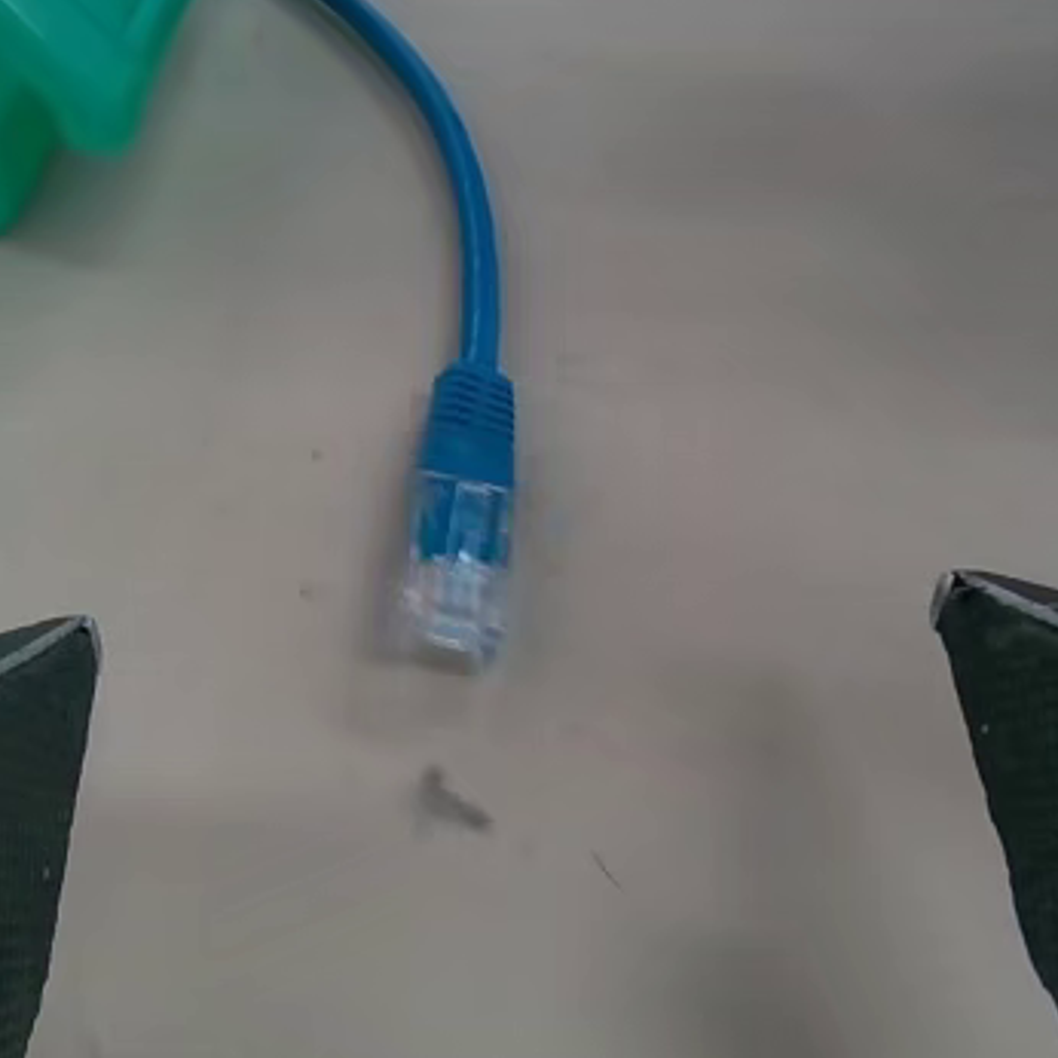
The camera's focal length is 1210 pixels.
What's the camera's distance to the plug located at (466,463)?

13.8 centimeters

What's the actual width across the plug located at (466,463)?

1.1 centimeters

